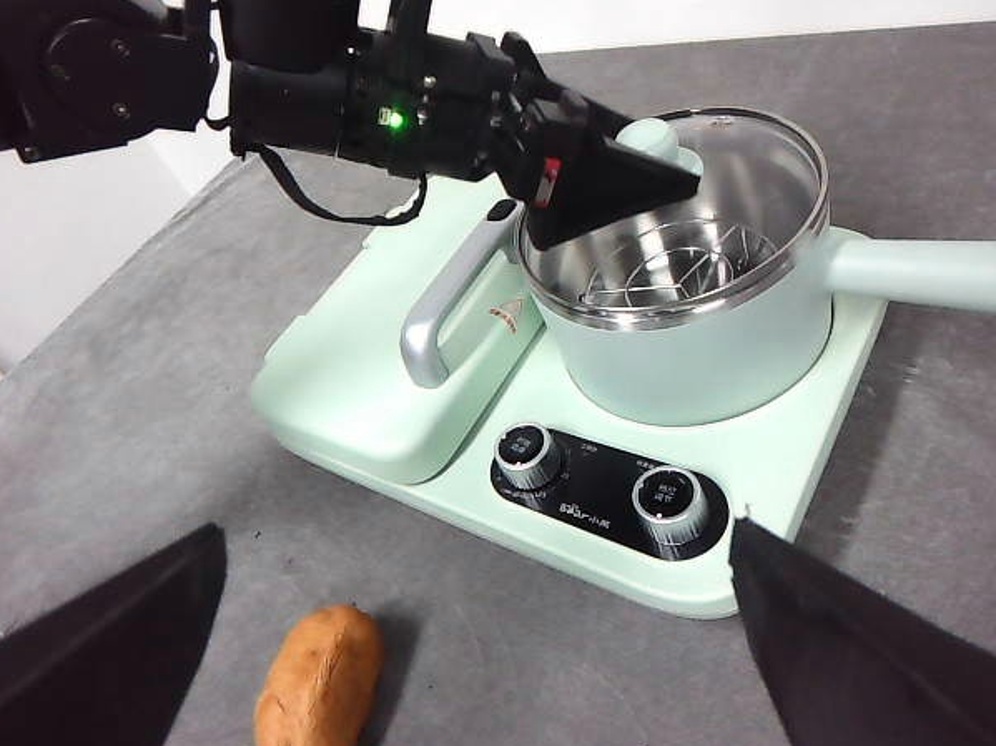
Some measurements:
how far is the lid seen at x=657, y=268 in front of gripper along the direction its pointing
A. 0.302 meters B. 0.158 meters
A

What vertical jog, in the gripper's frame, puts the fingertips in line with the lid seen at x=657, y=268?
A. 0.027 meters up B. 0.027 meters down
B

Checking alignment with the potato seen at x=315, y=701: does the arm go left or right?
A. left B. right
A

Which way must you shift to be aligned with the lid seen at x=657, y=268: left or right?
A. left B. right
B

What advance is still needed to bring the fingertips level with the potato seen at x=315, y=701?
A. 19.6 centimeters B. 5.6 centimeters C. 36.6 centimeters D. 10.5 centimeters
A

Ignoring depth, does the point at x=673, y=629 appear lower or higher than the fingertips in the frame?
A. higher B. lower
B

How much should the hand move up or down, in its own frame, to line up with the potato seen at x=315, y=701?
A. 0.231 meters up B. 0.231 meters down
B

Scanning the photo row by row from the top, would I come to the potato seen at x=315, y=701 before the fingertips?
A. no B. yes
A

